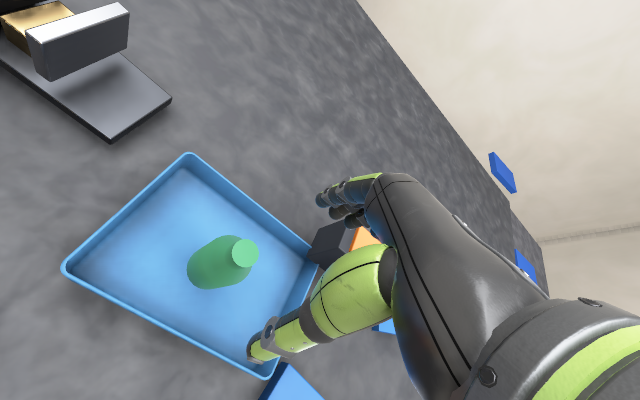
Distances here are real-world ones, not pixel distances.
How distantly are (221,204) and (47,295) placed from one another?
0.18 meters

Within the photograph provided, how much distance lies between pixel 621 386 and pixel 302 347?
113mm

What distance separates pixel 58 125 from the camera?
272 mm

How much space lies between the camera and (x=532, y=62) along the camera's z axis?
142.2cm

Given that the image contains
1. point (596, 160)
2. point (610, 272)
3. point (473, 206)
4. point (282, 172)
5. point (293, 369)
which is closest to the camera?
point (293, 369)

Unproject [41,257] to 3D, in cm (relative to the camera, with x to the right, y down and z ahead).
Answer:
(-25.1, 5.2, 23.6)

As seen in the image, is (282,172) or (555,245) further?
(555,245)

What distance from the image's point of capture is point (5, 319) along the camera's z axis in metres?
0.21

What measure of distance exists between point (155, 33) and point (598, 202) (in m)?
2.66

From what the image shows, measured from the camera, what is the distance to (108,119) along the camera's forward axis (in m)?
0.28

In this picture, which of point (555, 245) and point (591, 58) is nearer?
point (591, 58)

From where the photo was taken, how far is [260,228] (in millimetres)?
369

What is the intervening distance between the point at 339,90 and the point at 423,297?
60.5 cm

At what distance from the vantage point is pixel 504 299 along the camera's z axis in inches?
2.62

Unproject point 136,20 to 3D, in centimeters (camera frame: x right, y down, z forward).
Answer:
(-25.3, -24.8, 36.0)

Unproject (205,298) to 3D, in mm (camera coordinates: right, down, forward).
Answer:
(-132, 113, 300)

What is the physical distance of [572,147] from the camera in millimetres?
1650

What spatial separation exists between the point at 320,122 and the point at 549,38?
1.56 meters

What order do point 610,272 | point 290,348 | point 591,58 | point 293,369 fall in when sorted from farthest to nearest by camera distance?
point 610,272 → point 591,58 → point 293,369 → point 290,348

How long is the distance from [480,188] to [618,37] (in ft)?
3.69

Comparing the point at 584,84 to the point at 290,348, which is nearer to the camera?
the point at 290,348

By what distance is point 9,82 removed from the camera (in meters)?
0.26

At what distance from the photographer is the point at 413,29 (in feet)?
4.96
